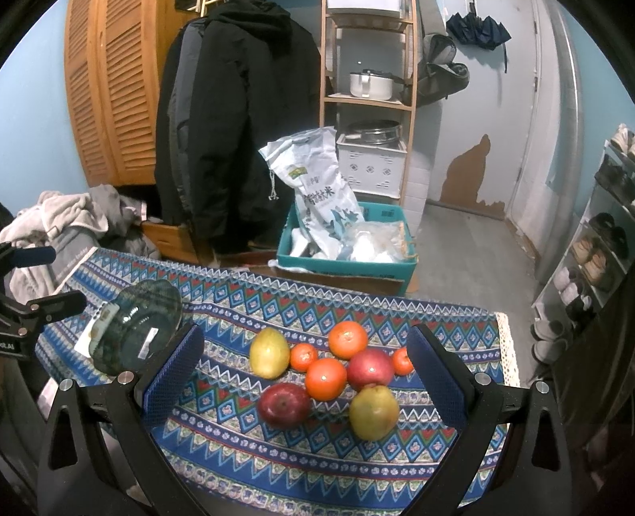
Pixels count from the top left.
Question: Do you think the yellow-green mango at (x=374, y=412) or the spot at pixel (x=509, y=174) is closer to the camera?
Answer: The yellow-green mango at (x=374, y=412) is in front.

Question: What is the direct line distance between the oranges at (x=326, y=378) and the yellow-green mango at (x=374, y=412)? In metres, please.
Answer: That's roughly 0.083 m.

Question: Estimate how far from the lens the spot at pixel (x=378, y=301) is. In metres, please.
Answer: The spot at pixel (x=378, y=301) sits about 0.452 m away.

Question: How far back from the lens is the red apple at (x=285, y=404)? In metres, please.
Answer: Depth: 0.276 m.

